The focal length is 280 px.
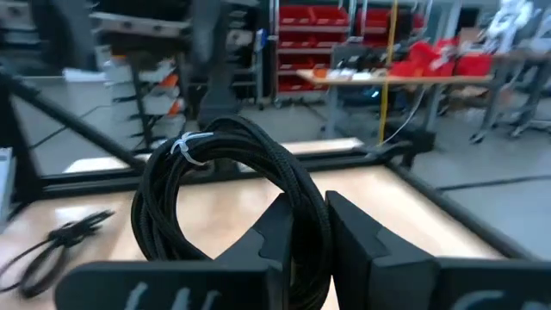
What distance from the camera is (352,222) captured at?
7.7cm

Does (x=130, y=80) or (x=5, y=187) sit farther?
(x=130, y=80)

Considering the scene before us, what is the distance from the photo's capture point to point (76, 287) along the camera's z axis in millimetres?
35

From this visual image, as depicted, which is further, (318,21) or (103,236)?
(318,21)

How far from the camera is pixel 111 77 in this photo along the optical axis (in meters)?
2.045

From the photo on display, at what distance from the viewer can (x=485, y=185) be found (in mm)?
2074

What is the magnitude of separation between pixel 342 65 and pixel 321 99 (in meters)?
1.504

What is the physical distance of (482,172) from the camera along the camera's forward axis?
225.8 centimetres

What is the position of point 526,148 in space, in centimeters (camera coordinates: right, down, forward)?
(250.7, -7.0, 275.6)

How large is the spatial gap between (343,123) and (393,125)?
0.616 m

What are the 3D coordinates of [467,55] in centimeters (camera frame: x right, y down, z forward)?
(168.6, -88.0, 242.0)

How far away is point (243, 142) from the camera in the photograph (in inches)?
4.30

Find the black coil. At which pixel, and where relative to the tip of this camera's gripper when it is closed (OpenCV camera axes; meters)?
(303, 211), offset (-0.001, 0.001, -0.013)

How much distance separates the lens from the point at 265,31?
11.034 ft

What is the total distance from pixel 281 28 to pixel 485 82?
2.209 metres

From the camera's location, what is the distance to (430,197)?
49.6 cm

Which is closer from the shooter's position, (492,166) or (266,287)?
(266,287)

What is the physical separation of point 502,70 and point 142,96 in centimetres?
332.5
